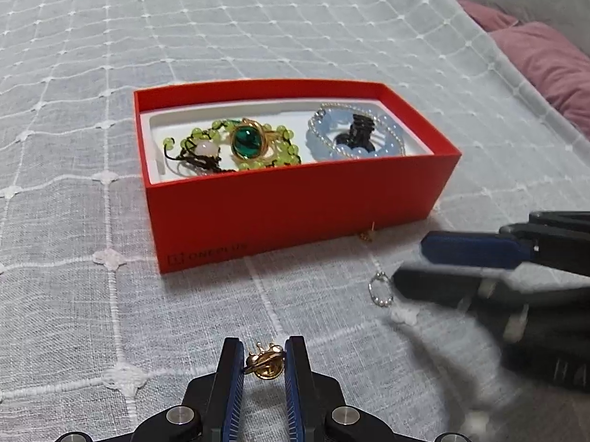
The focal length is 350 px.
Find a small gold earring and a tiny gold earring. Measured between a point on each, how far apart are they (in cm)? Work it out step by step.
Small gold earring: pixel (264, 362), depth ≈ 12.1 cm
Tiny gold earring: pixel (366, 235), depth ≈ 20.2 cm
Offset across the image ≈ 7.9 cm
Depth offset = 20.2 − 12.1 = 8.1 cm
Straight-line distance = √(offset across the image² + depth offset²) = √(7.9² + 8.1²) = 11.3 cm
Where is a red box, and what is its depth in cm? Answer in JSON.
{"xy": [296, 208], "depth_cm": 16.6}
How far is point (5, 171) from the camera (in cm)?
19.8
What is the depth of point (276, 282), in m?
0.170
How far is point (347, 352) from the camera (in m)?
0.149
